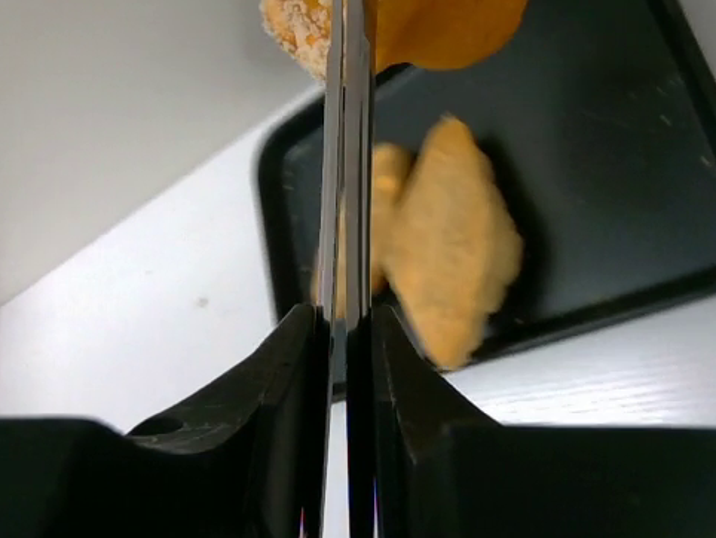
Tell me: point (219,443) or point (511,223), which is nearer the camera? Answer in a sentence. Point (219,443) sits closer.
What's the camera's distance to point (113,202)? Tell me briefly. Approximately 66.8 cm.
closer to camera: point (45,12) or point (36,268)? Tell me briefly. Point (45,12), it seems.
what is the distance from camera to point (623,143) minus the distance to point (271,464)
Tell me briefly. 25.4 cm more distance.
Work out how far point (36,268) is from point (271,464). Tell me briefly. About 87.4 cm apart.
